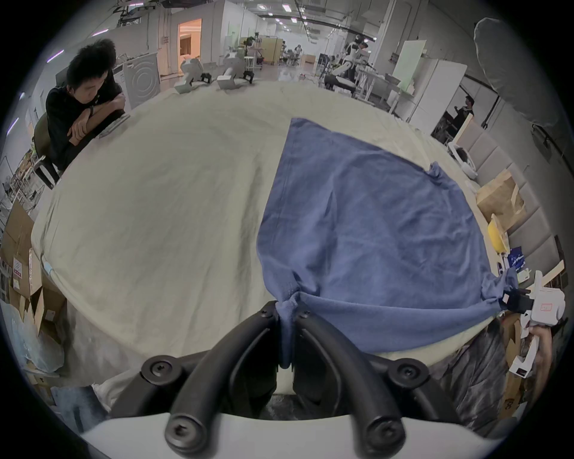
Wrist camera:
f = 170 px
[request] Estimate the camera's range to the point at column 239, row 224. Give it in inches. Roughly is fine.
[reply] about 8 inches
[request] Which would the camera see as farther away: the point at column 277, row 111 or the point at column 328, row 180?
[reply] the point at column 277, row 111
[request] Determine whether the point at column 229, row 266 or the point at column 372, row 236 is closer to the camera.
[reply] the point at column 229, row 266
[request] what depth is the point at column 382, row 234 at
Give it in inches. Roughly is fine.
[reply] about 9 inches
